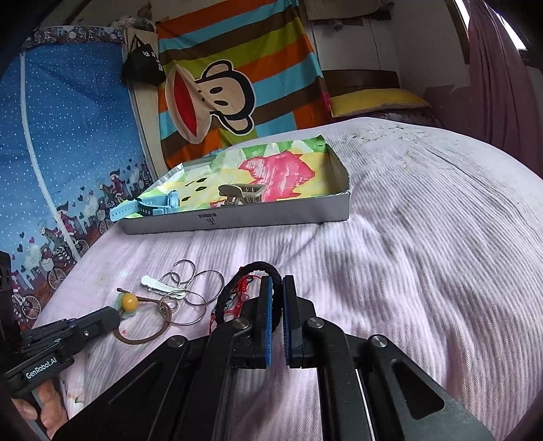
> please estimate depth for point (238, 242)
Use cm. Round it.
23
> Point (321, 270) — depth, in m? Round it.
0.17
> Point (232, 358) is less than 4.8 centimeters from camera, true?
No
